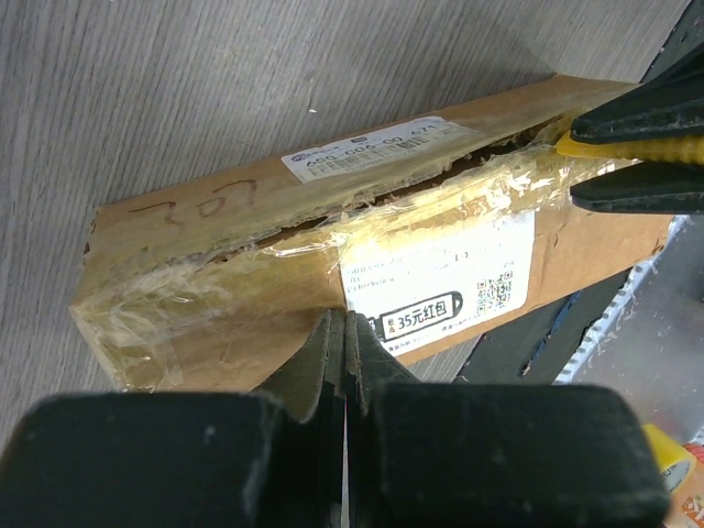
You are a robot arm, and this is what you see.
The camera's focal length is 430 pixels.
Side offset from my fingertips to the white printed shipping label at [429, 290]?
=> 3.1cm to the right.
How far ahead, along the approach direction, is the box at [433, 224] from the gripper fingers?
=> 2.0cm.
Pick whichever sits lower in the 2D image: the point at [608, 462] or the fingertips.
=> The point at [608, 462].
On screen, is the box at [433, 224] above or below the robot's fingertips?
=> Above.
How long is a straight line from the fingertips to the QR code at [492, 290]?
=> 6.1cm.
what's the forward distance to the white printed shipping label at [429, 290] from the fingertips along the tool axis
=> 1.1cm.
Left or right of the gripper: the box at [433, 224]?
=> Right.
